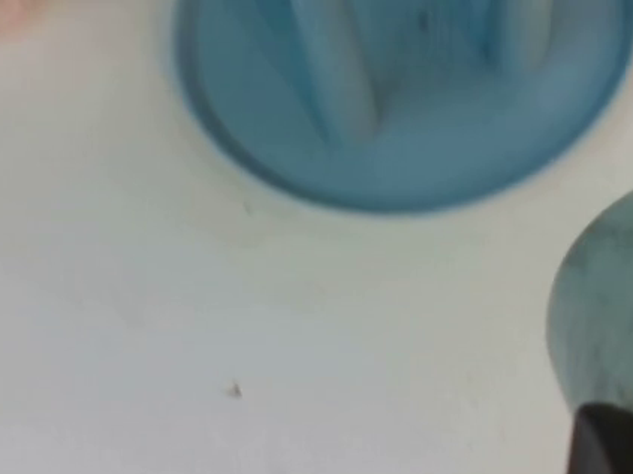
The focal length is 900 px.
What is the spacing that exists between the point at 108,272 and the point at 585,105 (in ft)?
0.690

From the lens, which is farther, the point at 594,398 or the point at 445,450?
the point at 445,450

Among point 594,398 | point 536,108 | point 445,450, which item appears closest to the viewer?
point 594,398

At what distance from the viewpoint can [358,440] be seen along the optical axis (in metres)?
0.344

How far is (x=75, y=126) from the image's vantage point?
0.411 meters

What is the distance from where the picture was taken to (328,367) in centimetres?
35.5

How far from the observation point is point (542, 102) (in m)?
0.381

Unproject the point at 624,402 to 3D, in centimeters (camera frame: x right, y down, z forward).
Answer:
(3.6, 1.9, 10.8)

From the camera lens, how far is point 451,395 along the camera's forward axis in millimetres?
345

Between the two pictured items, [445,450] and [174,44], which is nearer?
[445,450]

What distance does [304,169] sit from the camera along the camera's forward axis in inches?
15.14

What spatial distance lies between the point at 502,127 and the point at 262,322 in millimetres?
128

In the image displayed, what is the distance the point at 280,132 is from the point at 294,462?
0.140 m

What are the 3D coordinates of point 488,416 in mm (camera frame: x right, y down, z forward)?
(64, 67, 340)

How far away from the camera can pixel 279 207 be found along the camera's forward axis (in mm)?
381

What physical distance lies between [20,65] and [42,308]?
0.123 meters

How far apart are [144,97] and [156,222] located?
0.063m

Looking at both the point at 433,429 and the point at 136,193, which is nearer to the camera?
the point at 433,429

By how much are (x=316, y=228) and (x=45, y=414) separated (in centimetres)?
13.3

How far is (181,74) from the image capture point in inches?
16.21

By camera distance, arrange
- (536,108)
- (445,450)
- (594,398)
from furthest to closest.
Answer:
(536,108) > (445,450) > (594,398)

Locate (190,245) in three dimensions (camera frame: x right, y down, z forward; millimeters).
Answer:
(-53, 4, 381)

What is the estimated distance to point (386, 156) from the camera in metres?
0.381
